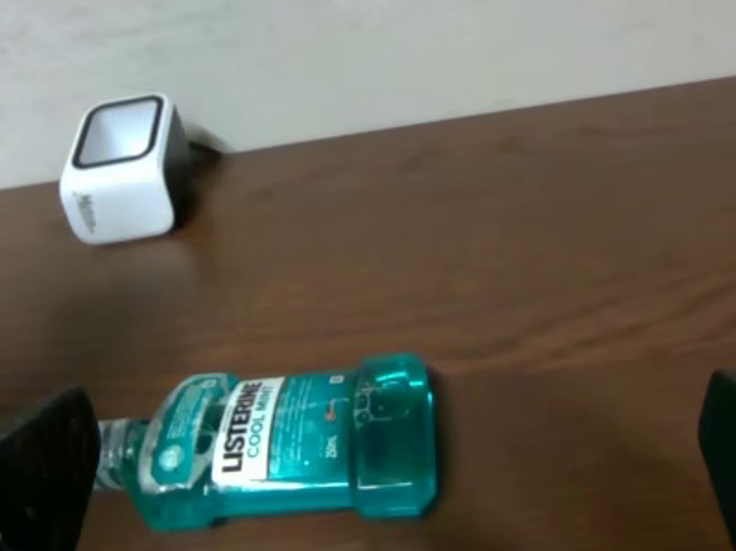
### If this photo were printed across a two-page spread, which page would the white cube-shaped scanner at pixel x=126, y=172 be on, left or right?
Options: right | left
left

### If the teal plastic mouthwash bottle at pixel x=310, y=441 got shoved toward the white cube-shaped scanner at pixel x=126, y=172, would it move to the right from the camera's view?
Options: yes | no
no

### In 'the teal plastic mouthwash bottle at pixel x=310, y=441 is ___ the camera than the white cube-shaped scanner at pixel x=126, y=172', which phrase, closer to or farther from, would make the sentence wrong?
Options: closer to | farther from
farther from

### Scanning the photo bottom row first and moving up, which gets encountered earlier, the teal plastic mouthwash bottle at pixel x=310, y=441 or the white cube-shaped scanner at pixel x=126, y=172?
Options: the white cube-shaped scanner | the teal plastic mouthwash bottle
the teal plastic mouthwash bottle

